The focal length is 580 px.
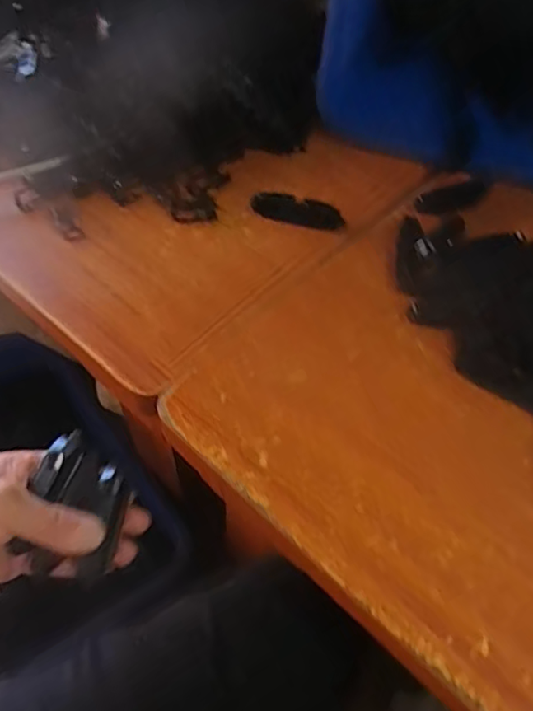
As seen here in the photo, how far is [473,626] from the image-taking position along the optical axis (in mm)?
315

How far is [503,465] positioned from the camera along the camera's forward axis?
1.228 ft

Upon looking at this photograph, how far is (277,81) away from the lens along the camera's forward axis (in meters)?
0.564

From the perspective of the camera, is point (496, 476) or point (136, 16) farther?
point (136, 16)

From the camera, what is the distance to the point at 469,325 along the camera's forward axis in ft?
1.420

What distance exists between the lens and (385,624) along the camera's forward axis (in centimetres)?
31.5

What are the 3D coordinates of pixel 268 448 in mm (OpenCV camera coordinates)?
(1, 60, 371)

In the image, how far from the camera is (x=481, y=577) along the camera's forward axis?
0.332m

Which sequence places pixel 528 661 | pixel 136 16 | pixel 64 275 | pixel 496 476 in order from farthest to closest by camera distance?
pixel 136 16 > pixel 64 275 > pixel 496 476 > pixel 528 661

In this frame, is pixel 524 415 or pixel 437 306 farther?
pixel 437 306

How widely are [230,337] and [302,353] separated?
0.175 ft

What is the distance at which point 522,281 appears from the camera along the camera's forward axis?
0.448 metres

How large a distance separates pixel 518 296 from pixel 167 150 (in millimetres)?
331

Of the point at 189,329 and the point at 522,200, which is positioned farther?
the point at 522,200

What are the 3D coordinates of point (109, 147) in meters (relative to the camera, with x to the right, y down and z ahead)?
(-0.139, -0.184, 0.510)

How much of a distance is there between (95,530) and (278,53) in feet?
1.503

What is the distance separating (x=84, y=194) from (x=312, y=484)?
0.326m

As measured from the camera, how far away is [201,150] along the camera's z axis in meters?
0.551

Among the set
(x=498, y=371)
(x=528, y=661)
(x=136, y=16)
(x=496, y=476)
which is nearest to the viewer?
(x=528, y=661)

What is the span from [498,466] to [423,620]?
0.113 meters

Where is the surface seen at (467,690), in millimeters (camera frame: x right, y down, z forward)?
(103, 172, 299)

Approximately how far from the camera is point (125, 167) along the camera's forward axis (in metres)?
0.513

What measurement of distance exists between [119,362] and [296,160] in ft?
0.917
